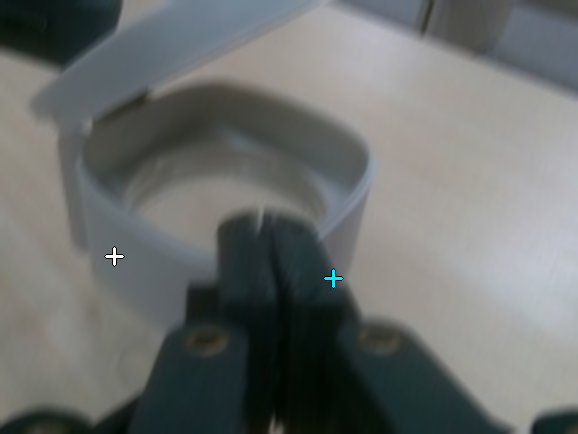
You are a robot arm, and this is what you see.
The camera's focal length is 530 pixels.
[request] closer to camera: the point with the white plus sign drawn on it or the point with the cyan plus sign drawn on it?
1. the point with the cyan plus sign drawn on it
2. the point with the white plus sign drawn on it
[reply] 1
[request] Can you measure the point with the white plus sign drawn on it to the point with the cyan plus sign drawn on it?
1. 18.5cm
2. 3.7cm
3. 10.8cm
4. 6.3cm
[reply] 4
